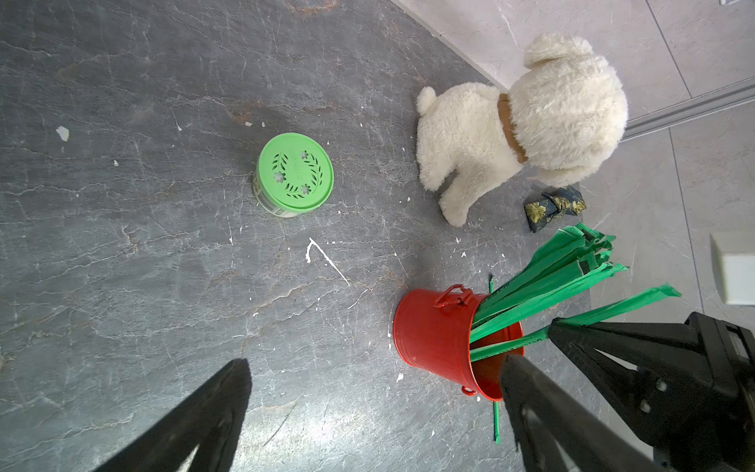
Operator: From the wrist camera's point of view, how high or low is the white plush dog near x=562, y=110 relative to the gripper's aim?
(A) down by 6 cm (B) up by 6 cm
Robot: (B)
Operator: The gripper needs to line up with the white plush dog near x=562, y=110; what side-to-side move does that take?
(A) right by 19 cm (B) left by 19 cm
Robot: (A)
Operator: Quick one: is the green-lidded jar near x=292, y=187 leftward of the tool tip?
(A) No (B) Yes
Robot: (B)
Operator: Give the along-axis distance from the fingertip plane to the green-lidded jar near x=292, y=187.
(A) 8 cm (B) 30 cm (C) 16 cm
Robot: (C)
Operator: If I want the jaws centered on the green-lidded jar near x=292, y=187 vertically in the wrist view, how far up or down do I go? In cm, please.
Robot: up by 1 cm
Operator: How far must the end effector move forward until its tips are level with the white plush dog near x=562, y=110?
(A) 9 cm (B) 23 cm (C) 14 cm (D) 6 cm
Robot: (B)
